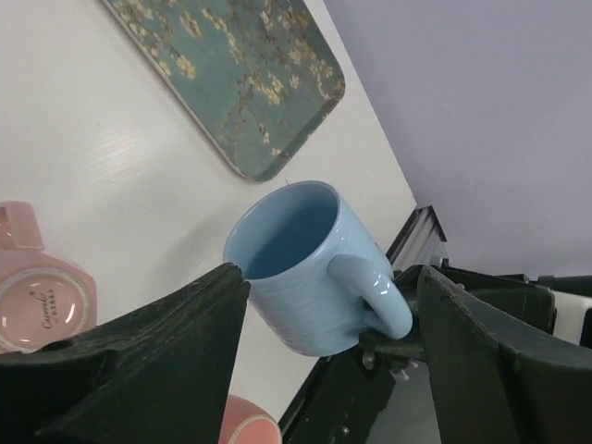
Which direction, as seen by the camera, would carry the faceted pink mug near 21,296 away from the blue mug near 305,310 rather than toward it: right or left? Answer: left
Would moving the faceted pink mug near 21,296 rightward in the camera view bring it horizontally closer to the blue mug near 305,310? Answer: yes
